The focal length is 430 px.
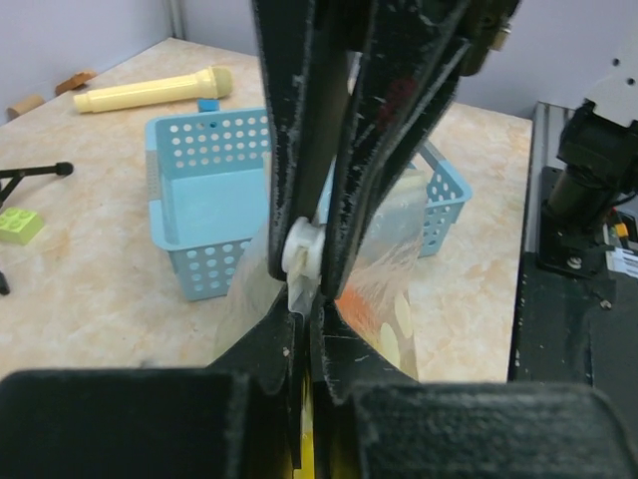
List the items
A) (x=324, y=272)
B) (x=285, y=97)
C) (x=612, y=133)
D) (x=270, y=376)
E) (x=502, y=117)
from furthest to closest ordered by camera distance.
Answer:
(x=502, y=117) > (x=612, y=133) > (x=324, y=272) > (x=285, y=97) > (x=270, y=376)

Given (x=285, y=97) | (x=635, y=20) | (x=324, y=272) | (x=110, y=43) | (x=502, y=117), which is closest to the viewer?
(x=285, y=97)

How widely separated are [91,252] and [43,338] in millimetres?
104

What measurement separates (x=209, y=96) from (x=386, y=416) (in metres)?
0.702

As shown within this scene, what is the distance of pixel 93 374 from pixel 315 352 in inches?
2.25

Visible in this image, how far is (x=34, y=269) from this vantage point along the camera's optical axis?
1.369 feet

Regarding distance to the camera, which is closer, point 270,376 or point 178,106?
point 270,376

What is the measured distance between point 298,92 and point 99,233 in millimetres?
436

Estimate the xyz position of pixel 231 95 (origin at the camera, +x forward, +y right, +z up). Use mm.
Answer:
(706, -144, 238)

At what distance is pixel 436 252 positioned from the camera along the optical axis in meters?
0.468

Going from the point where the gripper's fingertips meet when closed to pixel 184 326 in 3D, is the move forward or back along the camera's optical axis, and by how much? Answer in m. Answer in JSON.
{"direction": "forward", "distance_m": 0.235}

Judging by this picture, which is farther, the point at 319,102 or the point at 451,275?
the point at 451,275

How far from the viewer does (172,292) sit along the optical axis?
1.346 feet

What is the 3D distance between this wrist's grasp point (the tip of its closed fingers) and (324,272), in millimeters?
35

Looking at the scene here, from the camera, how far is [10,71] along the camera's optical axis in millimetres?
618

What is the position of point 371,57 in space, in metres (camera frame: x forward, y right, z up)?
(0.086, 0.010, 0.036)

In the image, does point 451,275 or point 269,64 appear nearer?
point 269,64

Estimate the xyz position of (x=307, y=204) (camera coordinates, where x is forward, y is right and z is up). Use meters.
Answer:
(0.113, -0.003, 0.009)

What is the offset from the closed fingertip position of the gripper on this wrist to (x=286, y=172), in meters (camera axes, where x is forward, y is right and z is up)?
(-0.045, -0.003, 0.036)

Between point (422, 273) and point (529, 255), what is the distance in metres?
0.128

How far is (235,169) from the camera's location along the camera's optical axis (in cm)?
54.5

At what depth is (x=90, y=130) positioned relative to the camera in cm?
60.1

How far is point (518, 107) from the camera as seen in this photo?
2.519 ft

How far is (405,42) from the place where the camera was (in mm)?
83

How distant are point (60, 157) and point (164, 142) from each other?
0.581ft

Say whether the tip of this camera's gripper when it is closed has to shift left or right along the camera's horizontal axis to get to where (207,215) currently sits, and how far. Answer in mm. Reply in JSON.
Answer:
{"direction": "left", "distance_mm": 123}

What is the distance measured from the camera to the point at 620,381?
37.0 centimetres
